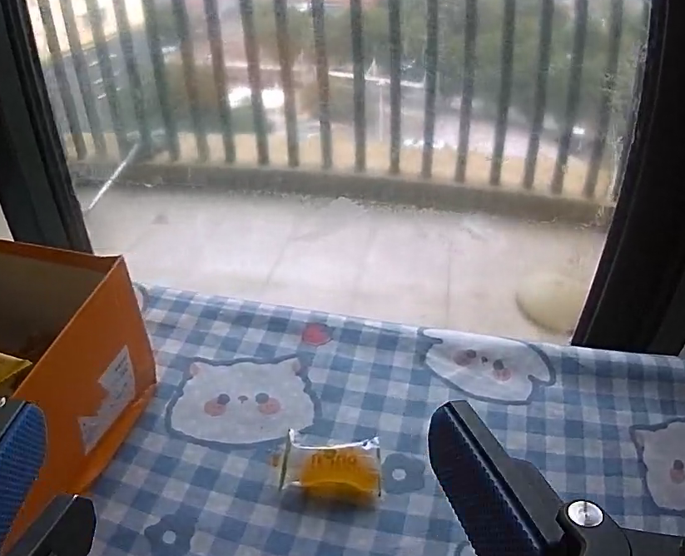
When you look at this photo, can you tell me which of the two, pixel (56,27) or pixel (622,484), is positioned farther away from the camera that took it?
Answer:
pixel (56,27)
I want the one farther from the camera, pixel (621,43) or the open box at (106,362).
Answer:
pixel (621,43)
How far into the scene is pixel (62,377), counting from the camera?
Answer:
0.226 m
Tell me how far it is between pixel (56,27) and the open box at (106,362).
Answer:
0.466 m
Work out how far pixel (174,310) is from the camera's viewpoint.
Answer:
0.408 m
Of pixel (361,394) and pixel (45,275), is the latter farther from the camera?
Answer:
nope
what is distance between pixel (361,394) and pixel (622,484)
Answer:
0.195 m
